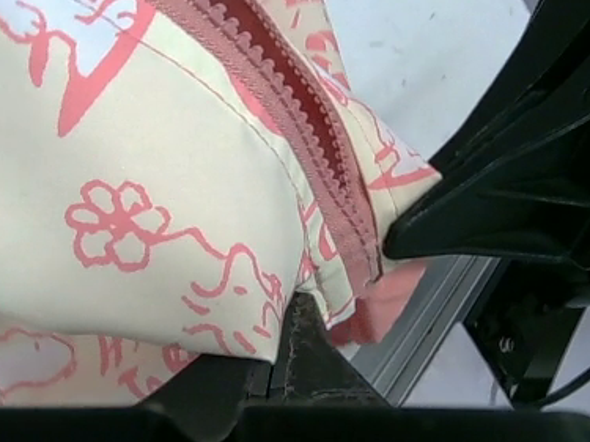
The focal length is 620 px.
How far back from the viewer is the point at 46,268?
0.111 meters

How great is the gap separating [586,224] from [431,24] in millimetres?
345

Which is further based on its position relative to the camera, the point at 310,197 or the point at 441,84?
the point at 441,84

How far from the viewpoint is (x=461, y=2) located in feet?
1.799

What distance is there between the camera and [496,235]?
20.8 cm

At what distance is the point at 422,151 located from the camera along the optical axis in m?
0.474

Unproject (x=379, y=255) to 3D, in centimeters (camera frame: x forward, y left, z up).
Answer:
(18.9, -2.7, -1.1)

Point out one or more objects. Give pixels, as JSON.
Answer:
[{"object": "zipper teeth", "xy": [255, 54]}]

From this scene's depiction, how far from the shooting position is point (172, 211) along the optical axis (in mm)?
113

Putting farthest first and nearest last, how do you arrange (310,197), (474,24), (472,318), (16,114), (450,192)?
(474,24) > (472,318) > (450,192) > (310,197) > (16,114)

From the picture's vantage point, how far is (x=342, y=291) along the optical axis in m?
0.157

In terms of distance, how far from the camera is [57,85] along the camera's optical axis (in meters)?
0.109

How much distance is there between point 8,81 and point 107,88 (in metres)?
0.016

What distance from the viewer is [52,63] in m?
0.109

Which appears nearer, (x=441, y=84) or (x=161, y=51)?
(x=161, y=51)

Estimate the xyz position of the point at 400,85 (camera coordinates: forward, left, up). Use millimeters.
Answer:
(474, -82, 103)

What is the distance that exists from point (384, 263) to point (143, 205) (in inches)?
3.92

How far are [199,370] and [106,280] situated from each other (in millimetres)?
28
